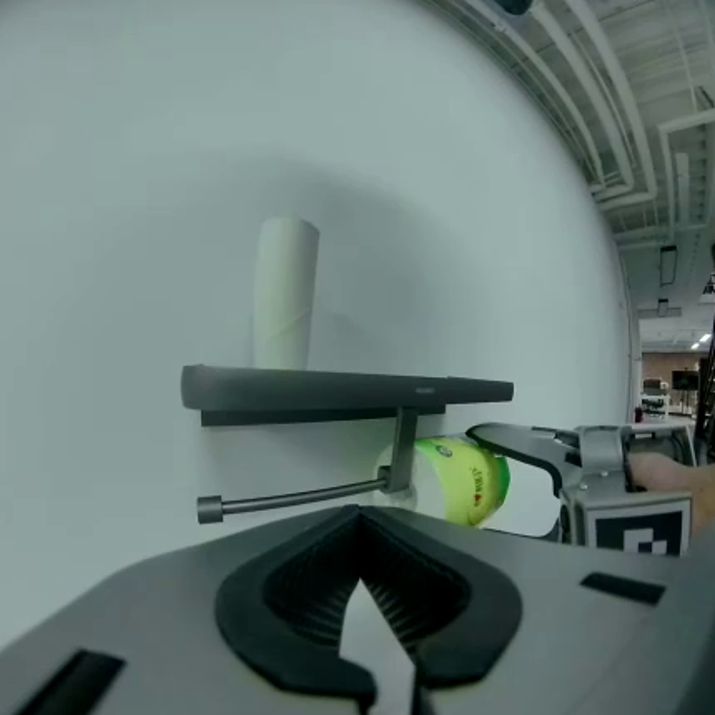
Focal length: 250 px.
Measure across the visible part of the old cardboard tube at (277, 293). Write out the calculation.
True span: about 3.7 cm
Endpoints: (254, 291), (312, 296)
Span in pixels = sqrt((312 - 254)^2 + (296 - 291)^2) = 58 px
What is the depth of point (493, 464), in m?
0.204
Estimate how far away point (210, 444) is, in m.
0.187
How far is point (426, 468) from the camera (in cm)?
18.3
